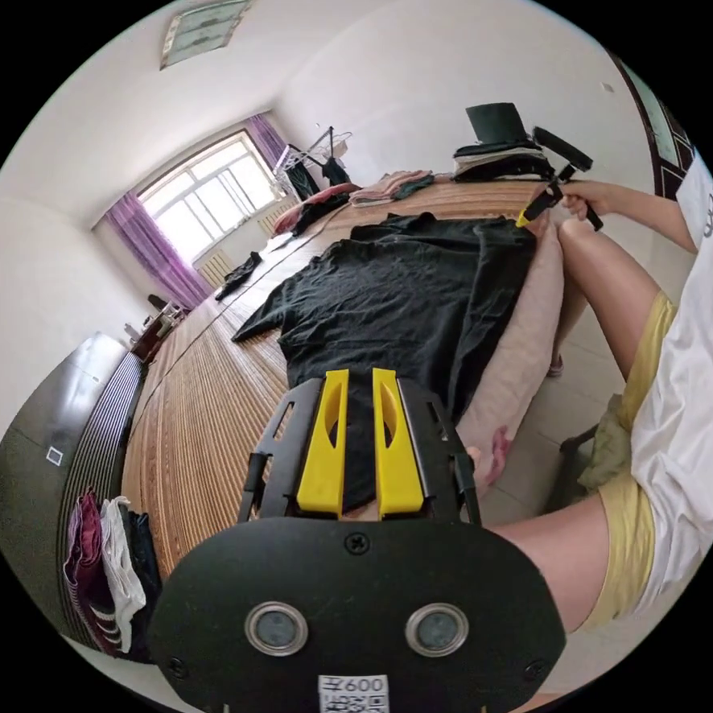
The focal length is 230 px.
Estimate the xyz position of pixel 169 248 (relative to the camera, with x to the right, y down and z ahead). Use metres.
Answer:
(-3.841, -2.303, 3.460)

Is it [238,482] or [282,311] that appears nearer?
[238,482]

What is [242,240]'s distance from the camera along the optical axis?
14.953 feet

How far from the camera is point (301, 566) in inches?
1.51

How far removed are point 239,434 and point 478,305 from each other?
59.2 cm

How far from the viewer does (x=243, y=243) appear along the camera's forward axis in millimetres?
4592

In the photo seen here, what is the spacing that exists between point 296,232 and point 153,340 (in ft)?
7.13

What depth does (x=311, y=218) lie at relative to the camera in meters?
1.64

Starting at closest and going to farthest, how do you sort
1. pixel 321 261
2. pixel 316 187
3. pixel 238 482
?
pixel 238 482 < pixel 321 261 < pixel 316 187

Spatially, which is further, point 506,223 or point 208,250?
point 208,250

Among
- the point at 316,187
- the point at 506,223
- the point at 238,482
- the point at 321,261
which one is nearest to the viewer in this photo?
the point at 238,482

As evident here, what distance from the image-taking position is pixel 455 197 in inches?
33.12

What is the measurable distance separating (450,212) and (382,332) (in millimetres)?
664

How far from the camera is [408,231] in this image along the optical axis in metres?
0.76

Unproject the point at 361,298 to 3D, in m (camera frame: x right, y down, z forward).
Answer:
(0.014, -0.155, 0.596)

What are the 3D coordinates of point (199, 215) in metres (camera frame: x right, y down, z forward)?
(-3.447, -3.194, 3.804)

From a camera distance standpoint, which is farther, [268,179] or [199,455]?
[268,179]

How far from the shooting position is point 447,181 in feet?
3.62

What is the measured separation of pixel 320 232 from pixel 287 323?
3.141 feet

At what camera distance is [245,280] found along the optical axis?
149.3 centimetres

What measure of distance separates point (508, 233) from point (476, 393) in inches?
19.25

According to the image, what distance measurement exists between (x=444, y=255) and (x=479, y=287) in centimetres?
19.4

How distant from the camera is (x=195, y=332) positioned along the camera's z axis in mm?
1303
